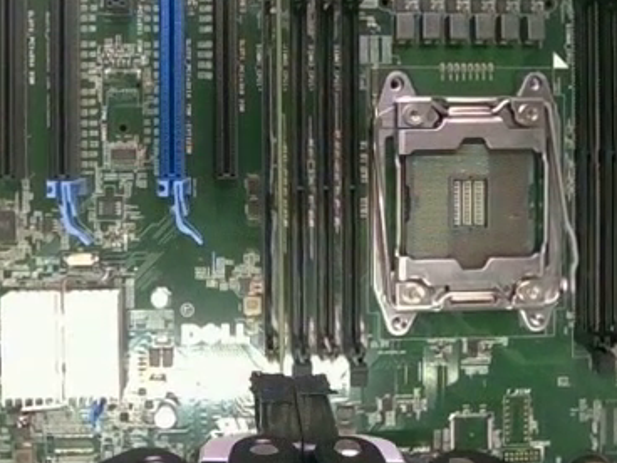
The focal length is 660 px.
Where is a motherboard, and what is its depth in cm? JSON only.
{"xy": [240, 109], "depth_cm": 26.0}
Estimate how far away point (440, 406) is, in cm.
26.4
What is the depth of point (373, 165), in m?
0.26
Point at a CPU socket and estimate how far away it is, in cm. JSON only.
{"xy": [471, 234], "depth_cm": 26.2}
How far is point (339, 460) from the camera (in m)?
0.10
